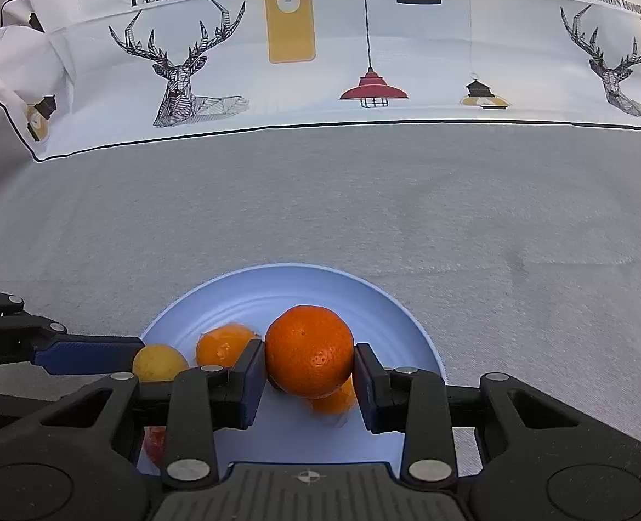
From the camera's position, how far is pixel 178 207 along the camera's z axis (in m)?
0.360

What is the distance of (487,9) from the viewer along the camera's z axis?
1.375ft

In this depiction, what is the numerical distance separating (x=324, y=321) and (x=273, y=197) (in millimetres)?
231

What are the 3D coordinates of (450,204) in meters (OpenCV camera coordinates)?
(0.110, -0.047, 0.332)

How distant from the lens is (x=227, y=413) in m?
0.096

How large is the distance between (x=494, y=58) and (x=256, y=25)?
0.313 metres

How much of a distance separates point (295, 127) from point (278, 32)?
0.506ft

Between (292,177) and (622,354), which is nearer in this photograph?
(622,354)

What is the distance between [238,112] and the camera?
0.457m

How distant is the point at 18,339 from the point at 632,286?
396 mm

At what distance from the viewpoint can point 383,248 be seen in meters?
0.309

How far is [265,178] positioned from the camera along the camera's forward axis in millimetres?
375

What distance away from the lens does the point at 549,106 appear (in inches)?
16.80

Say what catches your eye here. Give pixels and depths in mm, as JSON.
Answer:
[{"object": "orange", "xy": [309, 351], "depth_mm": 135}]

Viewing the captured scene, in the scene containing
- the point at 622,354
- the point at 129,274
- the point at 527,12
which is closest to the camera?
the point at 622,354

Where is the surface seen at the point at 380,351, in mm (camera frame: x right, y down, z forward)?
(37, 57, 250)

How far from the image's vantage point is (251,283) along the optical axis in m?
0.275

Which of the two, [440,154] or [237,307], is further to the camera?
[440,154]
